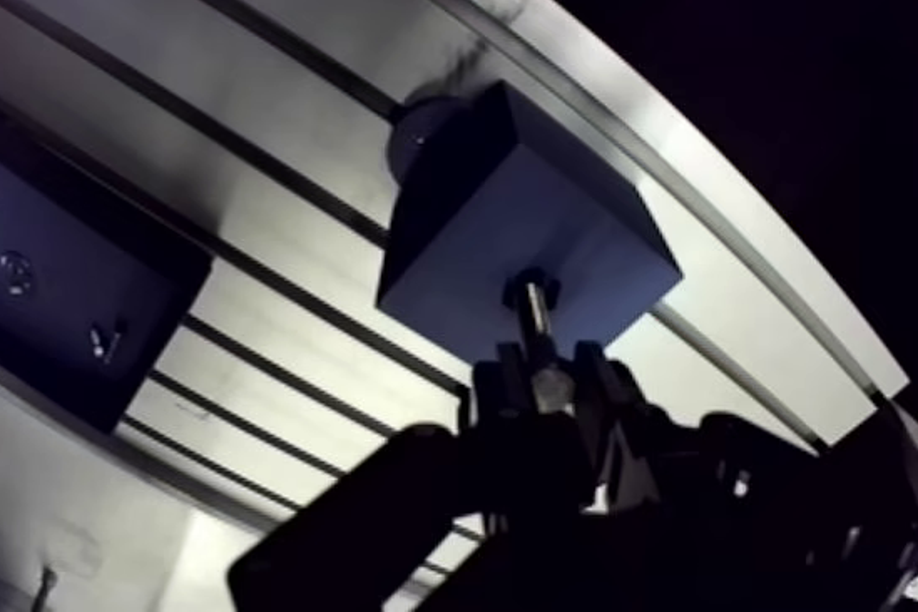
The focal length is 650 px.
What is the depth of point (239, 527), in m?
0.40
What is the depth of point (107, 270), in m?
0.29
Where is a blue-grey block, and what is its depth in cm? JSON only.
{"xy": [514, 203], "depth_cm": 19.0}
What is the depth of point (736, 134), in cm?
118.2
